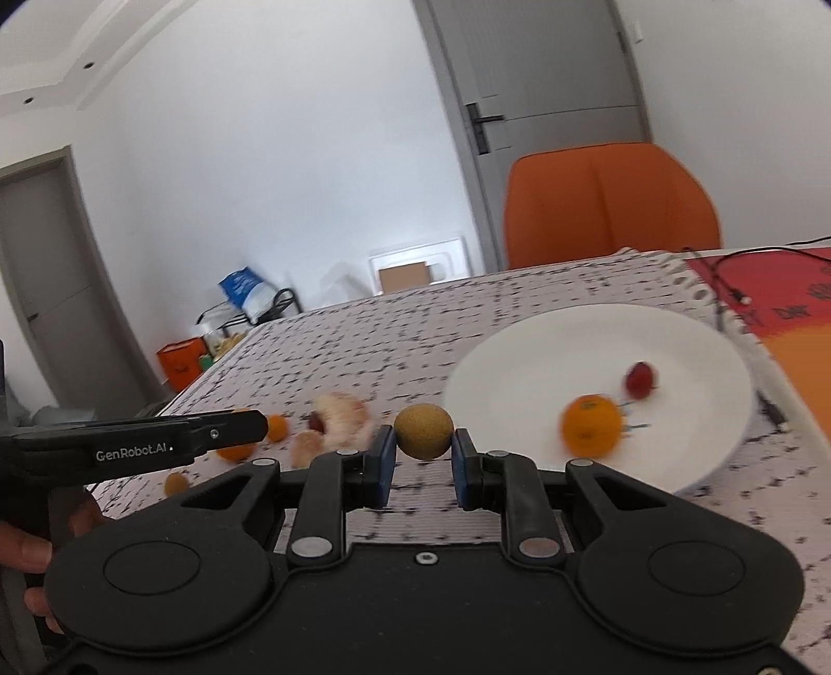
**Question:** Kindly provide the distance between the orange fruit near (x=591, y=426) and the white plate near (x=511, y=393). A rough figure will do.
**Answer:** about 9 centimeters

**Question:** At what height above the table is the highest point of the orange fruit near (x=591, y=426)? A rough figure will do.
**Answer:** about 4 centimeters

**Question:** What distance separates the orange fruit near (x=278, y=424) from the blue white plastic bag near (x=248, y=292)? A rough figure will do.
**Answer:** about 180 centimeters

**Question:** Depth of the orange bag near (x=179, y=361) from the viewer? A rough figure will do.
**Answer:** about 223 centimeters

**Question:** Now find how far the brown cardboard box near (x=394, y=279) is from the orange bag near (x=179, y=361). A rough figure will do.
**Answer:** about 161 centimeters

